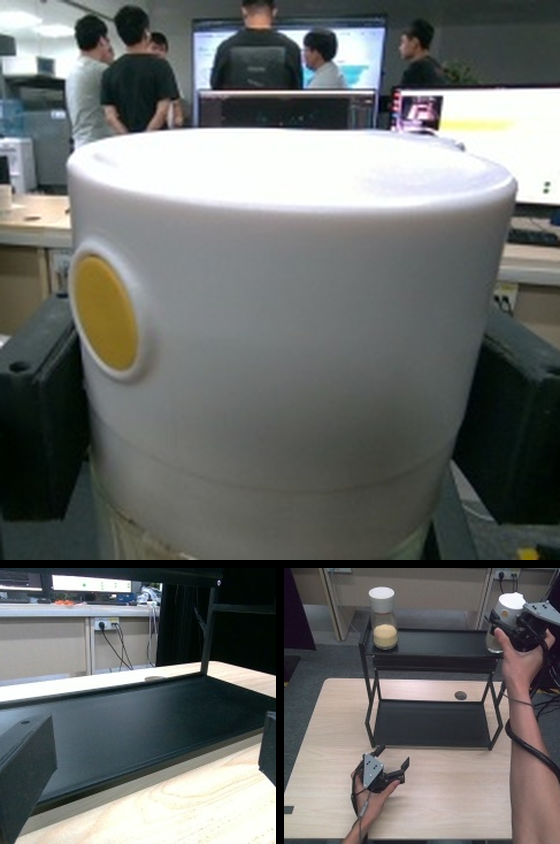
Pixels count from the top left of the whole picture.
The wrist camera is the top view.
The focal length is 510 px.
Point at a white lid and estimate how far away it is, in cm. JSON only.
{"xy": [290, 304], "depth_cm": 5.3}
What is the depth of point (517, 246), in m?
1.463
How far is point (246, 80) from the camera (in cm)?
297.7
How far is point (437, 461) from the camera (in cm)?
7.0
